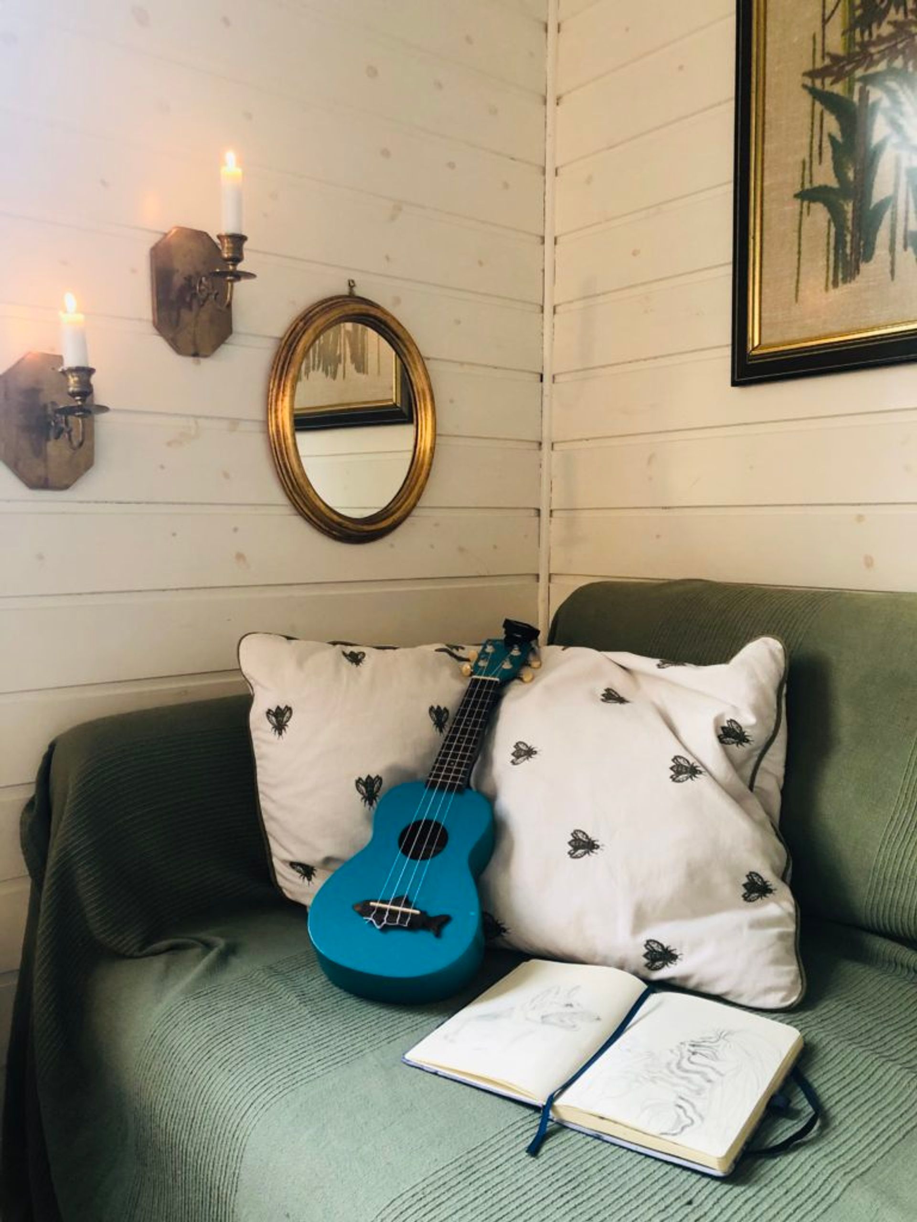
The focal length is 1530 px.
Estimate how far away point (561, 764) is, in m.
1.813
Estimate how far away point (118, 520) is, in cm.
204.6
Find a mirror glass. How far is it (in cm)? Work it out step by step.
Position in the image: (354, 419)
Edges: (346, 321), (361, 517)
Span in the image = sqrt((361 - 346)^2 + (517 - 321)^2) = 197 px
Real span: about 29.4 cm
Distance from the camera = focal length * real span / span in the image = 1530 * 29.4 / 197 = 228.3 cm
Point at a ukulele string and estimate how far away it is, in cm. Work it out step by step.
Position in the image: (451, 795)
Edges: (412, 902), (498, 662)
Span in the image = sqrt((498 - 412)^2 + (902 - 662)^2) = 255 px
Real span: about 31.6 cm
Distance from the camera = focal length * real span / span in the image = 1530 * 31.6 / 255 = 189.6 cm
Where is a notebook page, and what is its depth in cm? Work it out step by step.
Position in the image: (533, 1026)
Edges: (409, 1059), (643, 986)
Span in the image = sqrt((643 - 409)^2 + (1059 - 986)^2) = 245 px
Real span: about 25.4 cm
Distance from the camera = focal length * real span / span in the image = 1530 * 25.4 / 245 = 158.6 cm
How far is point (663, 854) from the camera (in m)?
1.703
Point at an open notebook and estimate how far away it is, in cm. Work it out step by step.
Position in the image: (638, 1077)
Edges: (437, 1029), (774, 1091)
Span in the image = sqrt((774 - 437)^2 + (1091 - 1029)^2) = 343 px
Real span: about 34.2 cm
Distance from the camera = focal length * real span / span in the image = 1530 * 34.2 / 343 = 152.6 cm
